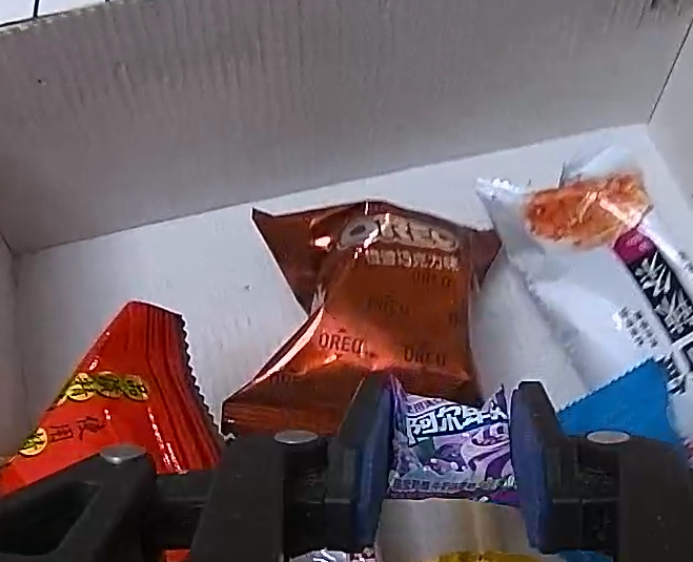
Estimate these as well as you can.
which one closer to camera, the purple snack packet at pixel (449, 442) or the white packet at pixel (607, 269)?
the purple snack packet

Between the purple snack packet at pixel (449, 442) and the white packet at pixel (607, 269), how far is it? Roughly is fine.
12 centimeters

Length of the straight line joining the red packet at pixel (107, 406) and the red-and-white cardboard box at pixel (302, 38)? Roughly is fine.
12 centimeters

